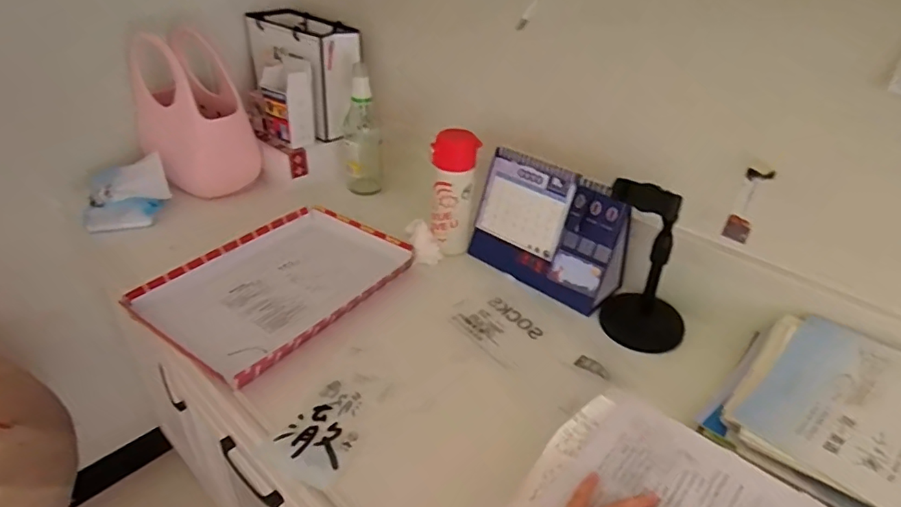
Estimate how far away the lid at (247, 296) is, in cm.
78.3
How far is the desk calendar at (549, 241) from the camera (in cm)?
79.8
